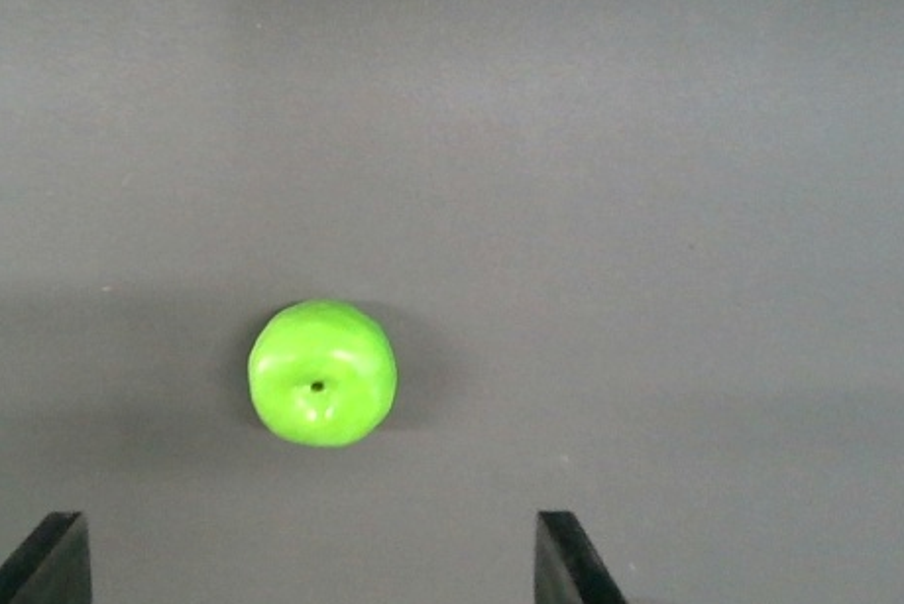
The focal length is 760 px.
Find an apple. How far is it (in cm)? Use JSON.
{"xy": [323, 366], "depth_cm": 38.5}
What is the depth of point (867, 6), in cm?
41.3
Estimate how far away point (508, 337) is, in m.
0.451
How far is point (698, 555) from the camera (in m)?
0.477
